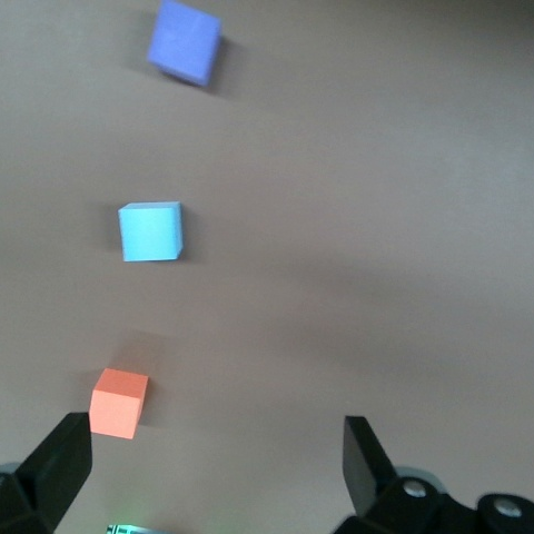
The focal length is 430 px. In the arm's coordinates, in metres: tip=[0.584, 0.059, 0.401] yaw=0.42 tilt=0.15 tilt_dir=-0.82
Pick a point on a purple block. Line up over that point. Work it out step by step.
Purple block: pixel (185, 41)
Going straight down, the gripper lands at: (222, 234)
Offset right in the picture ≈ -0.032 m
Offset up in the picture ≈ 0.213 m
Picture right, in the arm's axes = (cos(yaw), sin(yaw)) = (cos(0.42), sin(0.42)) = (0.913, 0.408)
Picture up, in the arm's axes = (-sin(yaw), cos(yaw)) = (-0.408, 0.913)
Move = offset right × picture right + offset up × picture up = -0.032 × (0.913, 0.408) + 0.213 × (-0.408, 0.913) = (-0.116, 0.181) m
New position = tip + move = (0.584, 0.059) + (-0.116, 0.181) = (0.468, 0.240) m
Length of the move = √((-0.116)² + 0.181²) = 0.215 m
Lined up before moving (within 0.02 m)? 0.215 ≥ 0.02, so no
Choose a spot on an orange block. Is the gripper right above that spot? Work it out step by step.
Orange block: pixel (119, 402)
Going straight down, the gripper lands at: (222, 234)
Offset right in the picture ≈ -0.137 m
Offset up in the picture ≈ -0.206 m
Picture right, in the arm's axes = (cos(yaw), sin(yaw)) = (cos(0.42), sin(0.42)) = (0.913, 0.408)
Picture up, in the arm's axes = (-sin(yaw), cos(yaw)) = (-0.408, 0.913)
Move = offset right × picture right + offset up × picture up = -0.137 × (0.913, 0.408) + (-0.206) × (-0.408, 0.913) = (-0.041, -0.244) m
New position = tip + move = (0.584, 0.059) + (-0.041, -0.244) = (0.543, -0.185) m
Length of the move = √((-0.041)² + (-0.244)²) = 0.247 m
Lined up (within 0.02 m)? 0.247 ≥ 0.02, so no
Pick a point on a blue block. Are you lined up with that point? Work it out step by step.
Blue block: pixel (151, 231)
Going straight down, the gripper lands at: (222, 234)
Offset right in the picture ≈ -0.079 m
Offset up in the picture ≈ 0.016 m
Picture right, in the arm's axes = (cos(yaw), sin(yaw)) = (cos(0.42), sin(0.42)) = (0.913, 0.408)
Picture up, in the arm's axes = (-sin(yaw), cos(yaw)) = (-0.408, 0.913)
Move = offset right × picture right + offset up × picture up = -0.079 × (0.913, 0.408) + 0.016 × (-0.408, 0.913) = (-0.079, -0.018) m
New position = tip + move = (0.584, 0.059) + (-0.079, -0.018) = (0.505, 0.041) m
Length of the move = √((-0.079)² + (-0.018)²) = 0.081 m
Lined up (within 0.02 m)? 0.081 ≥ 0.02, so no
